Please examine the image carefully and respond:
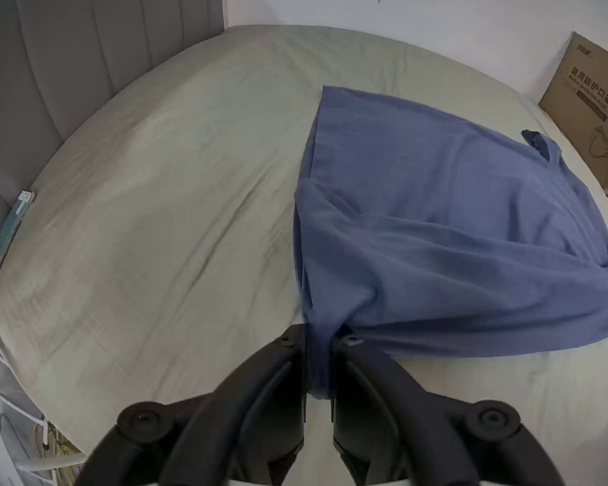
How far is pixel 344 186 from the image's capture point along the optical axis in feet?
0.68

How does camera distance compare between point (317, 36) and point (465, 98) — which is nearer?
point (465, 98)

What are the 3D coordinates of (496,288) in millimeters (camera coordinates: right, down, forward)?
(152, 39, 144)

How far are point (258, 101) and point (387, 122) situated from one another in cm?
17.7

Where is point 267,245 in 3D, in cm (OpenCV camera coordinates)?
(-2.7, 0.2, 17.3)

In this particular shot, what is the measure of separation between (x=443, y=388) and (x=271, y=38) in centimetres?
80.7

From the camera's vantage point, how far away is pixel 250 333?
0.14 meters

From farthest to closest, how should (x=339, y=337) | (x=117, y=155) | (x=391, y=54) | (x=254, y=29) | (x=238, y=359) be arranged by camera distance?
(x=254, y=29), (x=391, y=54), (x=117, y=155), (x=238, y=359), (x=339, y=337)

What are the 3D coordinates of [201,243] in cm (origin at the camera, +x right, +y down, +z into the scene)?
(-7.9, 0.1, 17.1)

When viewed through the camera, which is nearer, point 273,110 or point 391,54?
point 273,110

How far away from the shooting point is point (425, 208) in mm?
196

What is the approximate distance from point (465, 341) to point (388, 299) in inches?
2.70

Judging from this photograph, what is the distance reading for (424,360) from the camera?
133 millimetres

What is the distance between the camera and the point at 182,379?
0.12 m

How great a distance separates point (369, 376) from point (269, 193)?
0.17 meters

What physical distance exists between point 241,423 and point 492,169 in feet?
1.17

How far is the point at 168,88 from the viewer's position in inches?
12.54

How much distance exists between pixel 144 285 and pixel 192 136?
180 millimetres

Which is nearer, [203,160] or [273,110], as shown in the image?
[203,160]

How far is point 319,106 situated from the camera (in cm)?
27.8

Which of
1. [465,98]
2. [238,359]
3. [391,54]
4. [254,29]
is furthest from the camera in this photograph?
[254,29]

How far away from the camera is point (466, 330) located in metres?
0.14

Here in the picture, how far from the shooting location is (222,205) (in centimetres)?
19.0
